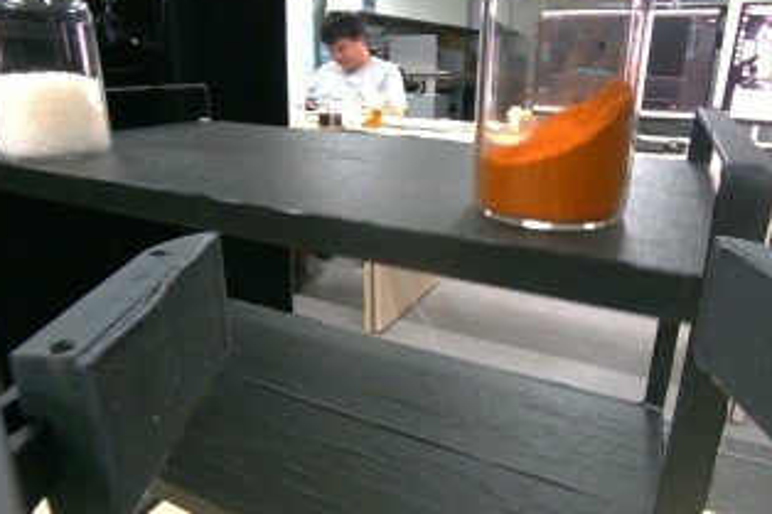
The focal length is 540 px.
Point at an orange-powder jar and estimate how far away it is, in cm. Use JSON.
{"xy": [564, 77], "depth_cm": 16.7}
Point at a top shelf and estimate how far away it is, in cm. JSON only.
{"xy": [357, 202], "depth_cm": 21.1}
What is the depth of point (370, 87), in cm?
239.9
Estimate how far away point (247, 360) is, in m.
0.376
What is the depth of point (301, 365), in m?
0.373
